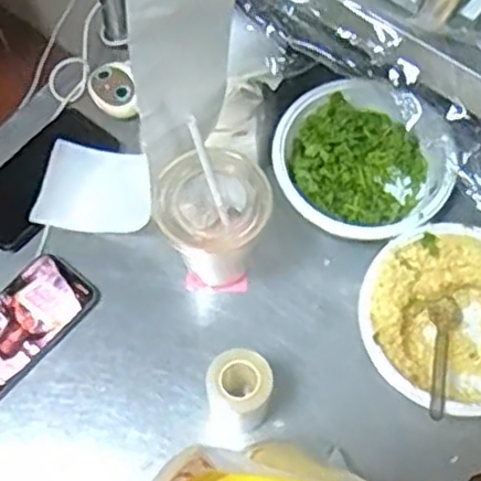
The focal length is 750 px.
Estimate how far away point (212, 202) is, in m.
0.619
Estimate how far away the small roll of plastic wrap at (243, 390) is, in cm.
62.1
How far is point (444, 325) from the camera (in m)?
0.633
